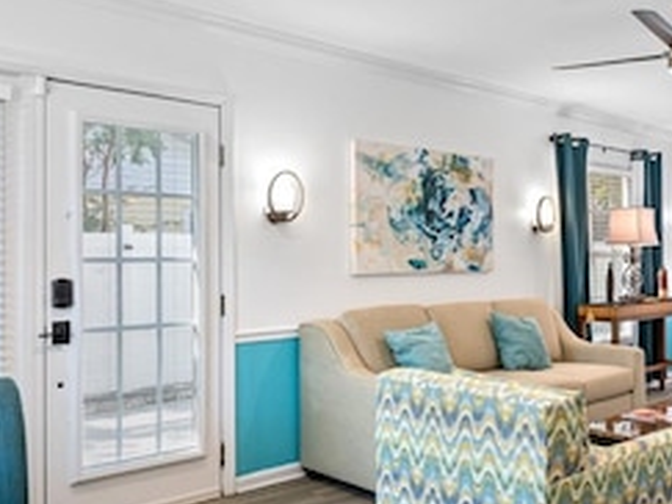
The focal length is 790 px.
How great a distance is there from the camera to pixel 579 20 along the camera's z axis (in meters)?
4.02

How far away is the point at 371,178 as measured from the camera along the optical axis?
486 cm

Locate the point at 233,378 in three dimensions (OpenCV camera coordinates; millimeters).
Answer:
(-504, 671, 4268)

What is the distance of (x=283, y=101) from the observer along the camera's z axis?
14.8 feet

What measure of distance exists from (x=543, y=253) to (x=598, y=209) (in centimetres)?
97

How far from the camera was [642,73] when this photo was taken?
16.4ft

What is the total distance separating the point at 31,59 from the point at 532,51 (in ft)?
8.73

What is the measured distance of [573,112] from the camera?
618cm

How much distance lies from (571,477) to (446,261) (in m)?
3.22

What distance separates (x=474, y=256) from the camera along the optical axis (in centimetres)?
545

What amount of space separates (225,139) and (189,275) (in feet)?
2.40

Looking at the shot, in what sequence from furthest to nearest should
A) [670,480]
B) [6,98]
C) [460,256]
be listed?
[460,256]
[6,98]
[670,480]

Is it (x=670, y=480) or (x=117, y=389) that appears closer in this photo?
(x=670, y=480)

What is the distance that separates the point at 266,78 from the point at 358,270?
1223 mm

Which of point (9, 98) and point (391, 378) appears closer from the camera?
point (391, 378)

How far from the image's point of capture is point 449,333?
494 centimetres

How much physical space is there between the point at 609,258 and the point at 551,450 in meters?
4.77

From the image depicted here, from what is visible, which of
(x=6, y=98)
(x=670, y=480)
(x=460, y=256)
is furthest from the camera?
(x=460, y=256)

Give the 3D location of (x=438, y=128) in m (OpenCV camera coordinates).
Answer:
(0.72, -0.82, 5.27)

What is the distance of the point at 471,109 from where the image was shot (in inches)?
216

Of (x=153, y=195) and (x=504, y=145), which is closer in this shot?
(x=153, y=195)

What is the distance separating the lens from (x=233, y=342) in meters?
4.28

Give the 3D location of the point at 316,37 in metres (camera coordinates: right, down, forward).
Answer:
(-0.07, -1.19, 4.51)
